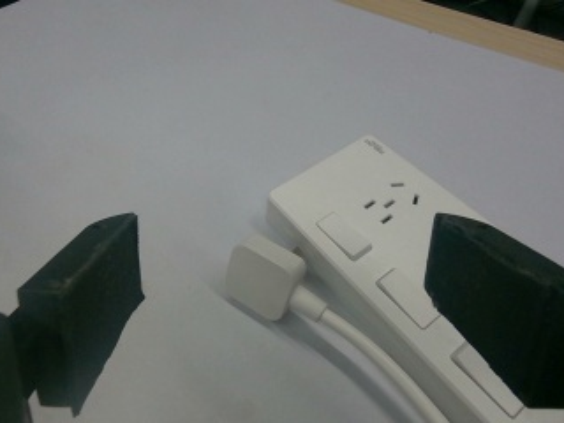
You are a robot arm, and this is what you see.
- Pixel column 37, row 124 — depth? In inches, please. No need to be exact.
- Its depth is about 12 in.
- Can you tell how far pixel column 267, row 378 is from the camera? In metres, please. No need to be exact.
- 0.19 m from the camera.
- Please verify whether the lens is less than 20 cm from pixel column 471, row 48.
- No.
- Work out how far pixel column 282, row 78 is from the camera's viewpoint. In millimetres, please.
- About 336 mm from the camera.
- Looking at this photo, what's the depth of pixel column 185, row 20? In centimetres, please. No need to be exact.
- Somewhere near 40 cm.
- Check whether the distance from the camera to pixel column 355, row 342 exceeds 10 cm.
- Yes.
